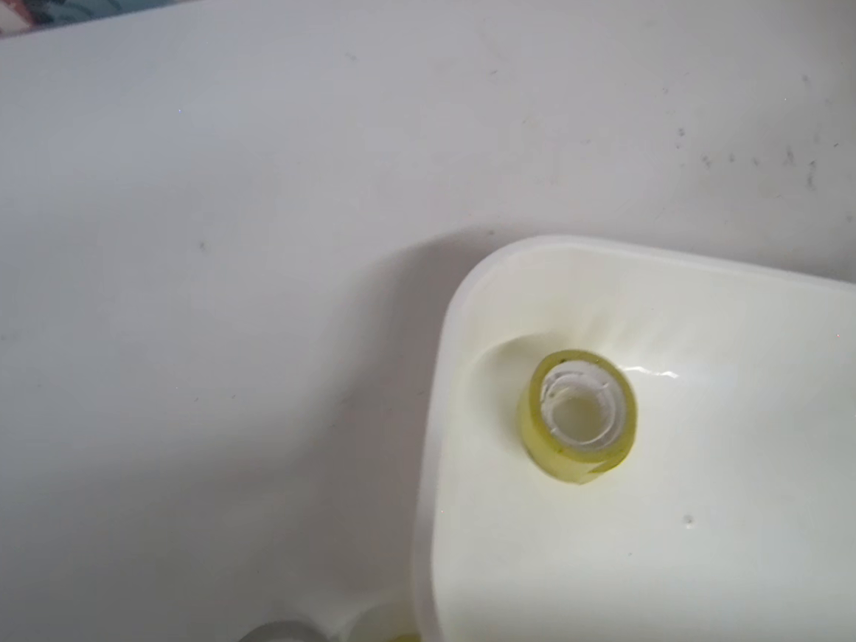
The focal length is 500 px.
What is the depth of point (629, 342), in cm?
23.7
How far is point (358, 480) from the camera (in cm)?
21.7
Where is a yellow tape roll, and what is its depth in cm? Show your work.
Location: (576, 403)
Edges: (524, 391), (633, 443)
Apparent size = √((633 − 524)² + (443 − 391)²) = 121 px
Physical size ≈ 4.6 cm
Distance = focal length × physical size / apparent size = 500 × 4.6 / 121 = 19.0 cm
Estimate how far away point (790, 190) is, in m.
0.306
